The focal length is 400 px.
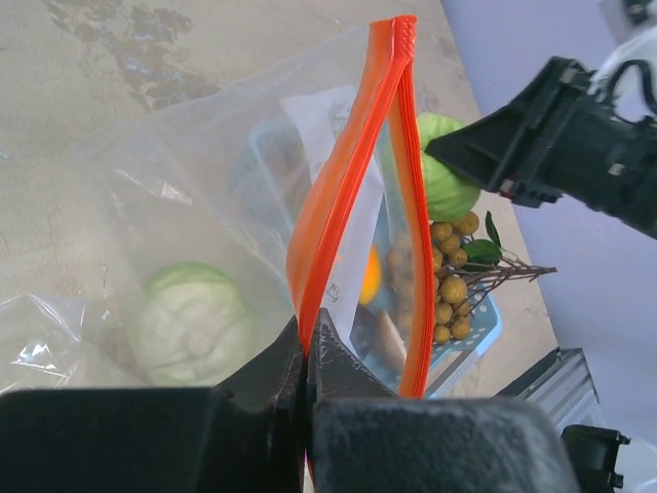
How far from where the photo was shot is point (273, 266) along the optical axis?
1.267ft

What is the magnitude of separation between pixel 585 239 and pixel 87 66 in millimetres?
721

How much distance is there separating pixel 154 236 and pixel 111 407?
339 millimetres

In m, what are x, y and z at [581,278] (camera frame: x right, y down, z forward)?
(0.423, 0.049, 0.675)

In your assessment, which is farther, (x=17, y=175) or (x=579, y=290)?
(x=579, y=290)

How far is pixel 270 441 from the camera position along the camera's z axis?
0.159ft

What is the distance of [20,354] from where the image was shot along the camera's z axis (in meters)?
0.272

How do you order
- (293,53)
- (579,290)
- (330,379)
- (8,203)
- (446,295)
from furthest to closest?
(579,290) > (293,53) > (446,295) > (8,203) > (330,379)

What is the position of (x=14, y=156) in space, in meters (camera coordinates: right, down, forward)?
(-0.240, -0.070, 0.297)

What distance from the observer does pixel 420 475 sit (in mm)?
29

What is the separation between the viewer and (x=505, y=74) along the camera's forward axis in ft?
2.316

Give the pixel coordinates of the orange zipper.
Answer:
(353, 176)

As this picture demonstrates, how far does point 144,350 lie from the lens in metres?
0.299

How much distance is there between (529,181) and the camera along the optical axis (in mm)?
279

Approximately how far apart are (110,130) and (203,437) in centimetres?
37.7

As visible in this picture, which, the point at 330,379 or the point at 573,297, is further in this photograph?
the point at 573,297

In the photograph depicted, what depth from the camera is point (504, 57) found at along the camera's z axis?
0.702 metres

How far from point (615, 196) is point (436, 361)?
241 millimetres
